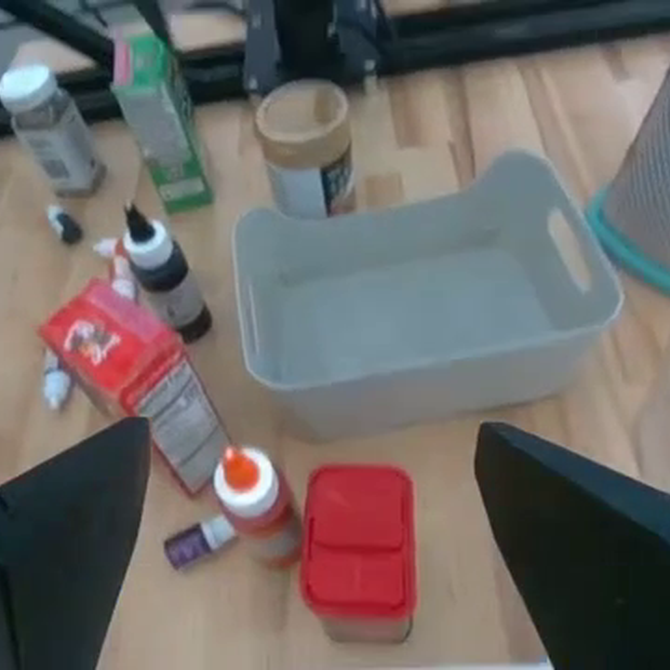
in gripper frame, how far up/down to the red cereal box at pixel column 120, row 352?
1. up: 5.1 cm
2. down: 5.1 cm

2

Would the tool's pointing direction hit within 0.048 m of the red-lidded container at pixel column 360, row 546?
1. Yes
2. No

2

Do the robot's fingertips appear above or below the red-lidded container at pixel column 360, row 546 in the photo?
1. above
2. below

1

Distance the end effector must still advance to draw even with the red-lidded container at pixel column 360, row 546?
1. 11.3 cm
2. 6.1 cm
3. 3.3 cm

1

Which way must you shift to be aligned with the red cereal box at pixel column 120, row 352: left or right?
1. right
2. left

2

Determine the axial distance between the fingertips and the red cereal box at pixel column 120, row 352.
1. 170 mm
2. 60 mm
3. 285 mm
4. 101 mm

1

